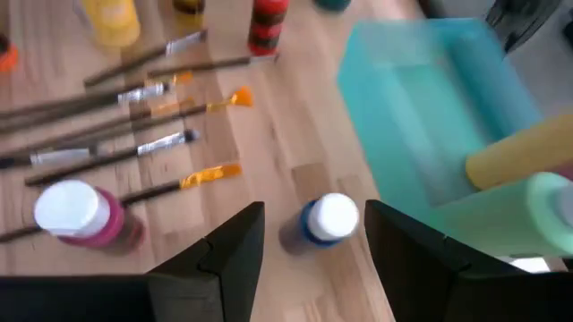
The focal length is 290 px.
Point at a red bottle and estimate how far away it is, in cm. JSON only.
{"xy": [271, 21], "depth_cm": 28.3}
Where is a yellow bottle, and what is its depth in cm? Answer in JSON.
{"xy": [108, 16], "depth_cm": 25.3}
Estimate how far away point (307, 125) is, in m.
0.310
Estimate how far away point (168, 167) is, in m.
0.258
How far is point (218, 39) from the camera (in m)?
0.324
